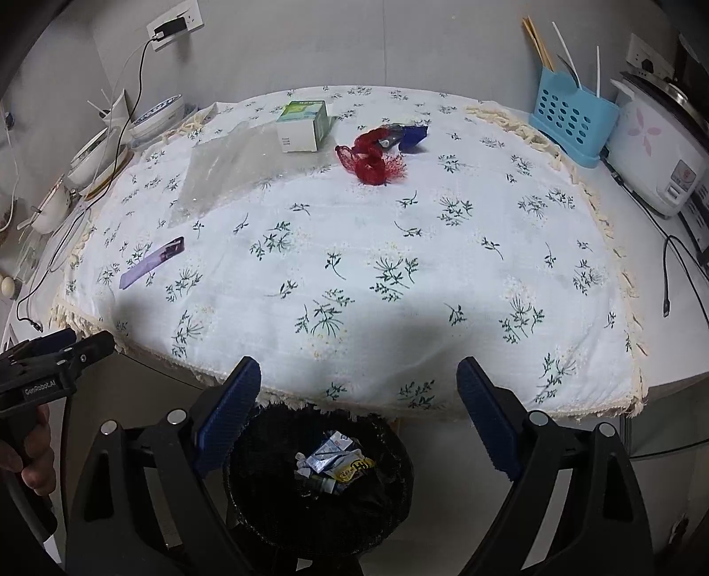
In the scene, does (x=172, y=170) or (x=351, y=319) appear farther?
(x=172, y=170)

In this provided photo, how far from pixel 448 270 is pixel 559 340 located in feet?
0.38

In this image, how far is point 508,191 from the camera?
27.2cm

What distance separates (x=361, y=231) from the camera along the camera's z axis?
9.78 inches

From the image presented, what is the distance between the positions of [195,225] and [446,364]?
30.0cm

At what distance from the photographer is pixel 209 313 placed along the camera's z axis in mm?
212

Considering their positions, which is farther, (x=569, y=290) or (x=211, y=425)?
(x=569, y=290)

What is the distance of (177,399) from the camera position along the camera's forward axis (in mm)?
516

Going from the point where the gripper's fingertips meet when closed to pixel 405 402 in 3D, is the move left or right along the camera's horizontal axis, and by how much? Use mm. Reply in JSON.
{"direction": "right", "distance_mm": 29}

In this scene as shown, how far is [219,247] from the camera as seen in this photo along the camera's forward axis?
25.1 centimetres

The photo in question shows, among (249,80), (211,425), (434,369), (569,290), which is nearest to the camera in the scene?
(211,425)

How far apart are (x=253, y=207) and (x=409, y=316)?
0.669 feet

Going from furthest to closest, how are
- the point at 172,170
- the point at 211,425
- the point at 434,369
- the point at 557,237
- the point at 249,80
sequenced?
the point at 249,80, the point at 172,170, the point at 557,237, the point at 434,369, the point at 211,425

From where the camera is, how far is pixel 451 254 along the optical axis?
0.754 ft

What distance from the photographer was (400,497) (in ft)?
1.00

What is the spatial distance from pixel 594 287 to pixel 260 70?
69.4cm

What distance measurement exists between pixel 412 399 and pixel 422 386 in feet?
0.04

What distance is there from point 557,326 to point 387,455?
0.29 meters

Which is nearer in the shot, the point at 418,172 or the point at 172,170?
the point at 418,172

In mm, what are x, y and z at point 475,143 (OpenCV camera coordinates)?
(163, -207, 325)

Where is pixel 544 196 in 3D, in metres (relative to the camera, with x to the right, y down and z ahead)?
(0.227, -0.115, 0.269)

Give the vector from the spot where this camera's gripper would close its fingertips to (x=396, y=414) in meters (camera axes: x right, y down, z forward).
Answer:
(0.024, 0.051, 0.047)

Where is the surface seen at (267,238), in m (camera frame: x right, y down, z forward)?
(-0.091, -0.049, 0.250)

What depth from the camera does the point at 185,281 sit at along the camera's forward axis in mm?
233

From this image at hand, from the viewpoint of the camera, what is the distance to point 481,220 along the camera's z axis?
9.80 inches

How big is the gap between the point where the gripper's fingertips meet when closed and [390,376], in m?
0.06

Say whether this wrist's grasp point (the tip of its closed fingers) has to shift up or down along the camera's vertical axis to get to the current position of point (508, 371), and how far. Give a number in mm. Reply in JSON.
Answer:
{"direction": "down", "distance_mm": 24}
